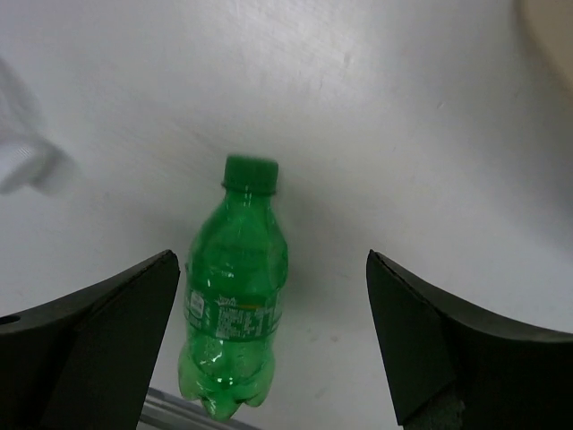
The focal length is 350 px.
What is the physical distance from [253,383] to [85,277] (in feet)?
0.46

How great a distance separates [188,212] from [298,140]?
0.09m

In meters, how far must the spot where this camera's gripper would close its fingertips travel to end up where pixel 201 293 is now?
0.07

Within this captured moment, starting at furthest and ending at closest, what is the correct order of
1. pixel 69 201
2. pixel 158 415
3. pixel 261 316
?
1. pixel 158 415
2. pixel 69 201
3. pixel 261 316

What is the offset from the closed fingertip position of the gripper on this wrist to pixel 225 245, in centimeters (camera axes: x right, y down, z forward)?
(-2.8, -0.2, 4.4)

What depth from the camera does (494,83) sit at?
21.5 cm

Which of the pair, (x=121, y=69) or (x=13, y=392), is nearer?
(x=13, y=392)

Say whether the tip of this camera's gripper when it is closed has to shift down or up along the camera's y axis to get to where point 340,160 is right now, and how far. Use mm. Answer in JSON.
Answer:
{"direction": "up", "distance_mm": 55}

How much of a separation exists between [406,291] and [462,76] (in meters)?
0.17

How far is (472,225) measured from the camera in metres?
0.24

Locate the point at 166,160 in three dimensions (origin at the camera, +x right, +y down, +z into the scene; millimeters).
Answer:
(-77, -38, 222)

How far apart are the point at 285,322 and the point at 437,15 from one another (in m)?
0.22

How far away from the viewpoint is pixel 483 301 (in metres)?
0.26

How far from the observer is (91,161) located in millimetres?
221

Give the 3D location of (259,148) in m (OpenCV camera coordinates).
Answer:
(-0.017, -0.046, 0.222)

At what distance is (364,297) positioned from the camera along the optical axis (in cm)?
25.7

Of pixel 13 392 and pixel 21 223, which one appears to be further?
pixel 21 223

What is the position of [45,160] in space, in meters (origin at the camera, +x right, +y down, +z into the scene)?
(-0.153, -0.038, 0.219)

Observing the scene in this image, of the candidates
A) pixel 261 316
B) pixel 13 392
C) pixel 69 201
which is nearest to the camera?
pixel 13 392

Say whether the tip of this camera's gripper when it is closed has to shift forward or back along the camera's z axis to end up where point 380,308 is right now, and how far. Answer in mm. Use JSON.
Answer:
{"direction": "back", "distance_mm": 22}

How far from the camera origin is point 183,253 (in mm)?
241

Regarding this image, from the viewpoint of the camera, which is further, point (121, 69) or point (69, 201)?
point (69, 201)

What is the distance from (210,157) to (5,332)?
171 millimetres

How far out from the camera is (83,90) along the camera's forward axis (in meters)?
0.21

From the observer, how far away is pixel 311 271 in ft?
0.82

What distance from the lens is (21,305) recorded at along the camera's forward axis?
0.25 m

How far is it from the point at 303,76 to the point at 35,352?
0.19 metres
